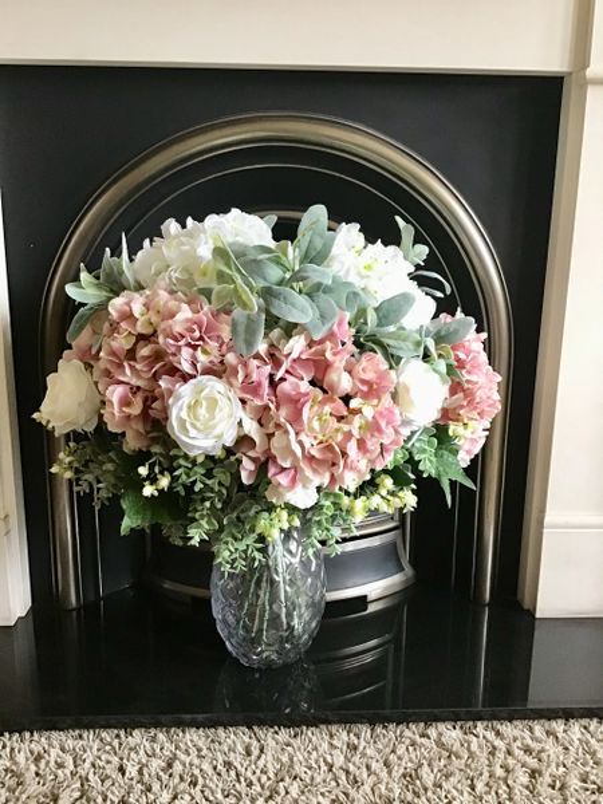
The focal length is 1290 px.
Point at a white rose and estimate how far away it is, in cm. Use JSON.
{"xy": [204, 416], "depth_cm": 135.8}
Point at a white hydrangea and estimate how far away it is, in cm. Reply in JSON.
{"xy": [194, 249], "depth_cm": 143.6}
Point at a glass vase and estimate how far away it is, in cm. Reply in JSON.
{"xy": [271, 603], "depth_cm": 160.7}
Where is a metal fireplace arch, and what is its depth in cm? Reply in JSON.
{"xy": [310, 142], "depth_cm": 167.4}
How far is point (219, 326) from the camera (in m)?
1.394
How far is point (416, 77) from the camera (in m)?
1.674
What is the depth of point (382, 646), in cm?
174.3
